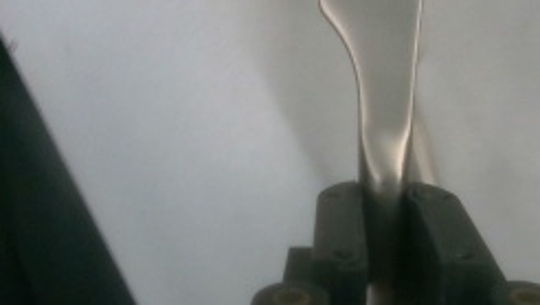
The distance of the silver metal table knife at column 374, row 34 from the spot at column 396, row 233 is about 3.7 centimeters.
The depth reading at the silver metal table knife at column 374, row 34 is 8.6 centimeters.
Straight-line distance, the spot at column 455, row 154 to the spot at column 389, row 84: 7.2 centimeters.
